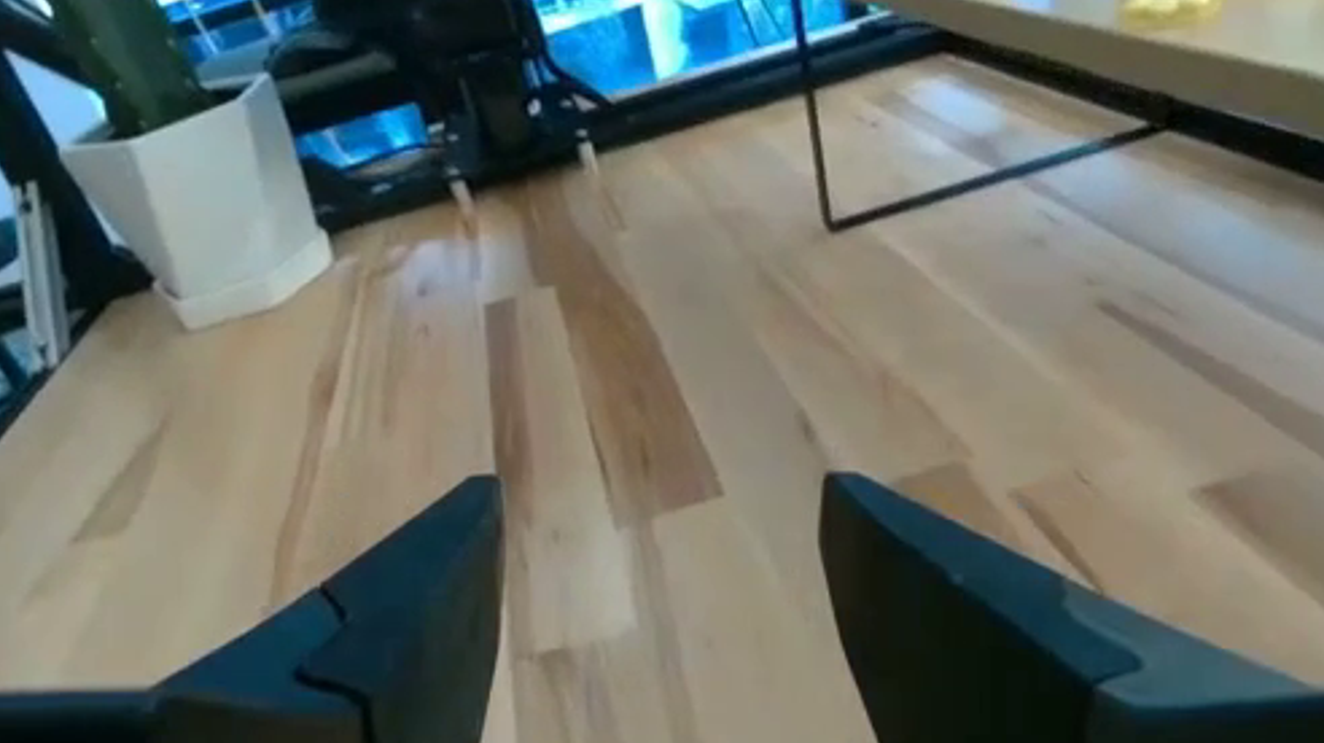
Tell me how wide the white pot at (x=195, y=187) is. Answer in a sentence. The true width of the white pot at (x=195, y=187) is 126 millimetres.
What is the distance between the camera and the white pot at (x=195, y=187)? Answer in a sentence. The image puts the white pot at (x=195, y=187) at a depth of 561 millimetres.
